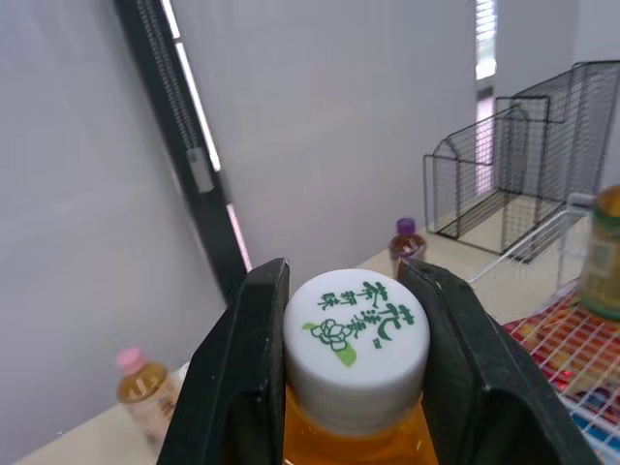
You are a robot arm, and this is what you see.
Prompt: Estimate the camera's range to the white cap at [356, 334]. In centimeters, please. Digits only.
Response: 7.4

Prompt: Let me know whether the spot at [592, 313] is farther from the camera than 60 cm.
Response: nope

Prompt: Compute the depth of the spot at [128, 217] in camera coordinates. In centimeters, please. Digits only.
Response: 65.3

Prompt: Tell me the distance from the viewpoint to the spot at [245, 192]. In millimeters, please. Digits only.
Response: 770

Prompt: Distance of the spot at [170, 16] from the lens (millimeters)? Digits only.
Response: 581

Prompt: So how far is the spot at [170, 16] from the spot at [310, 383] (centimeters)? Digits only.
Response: 66.0

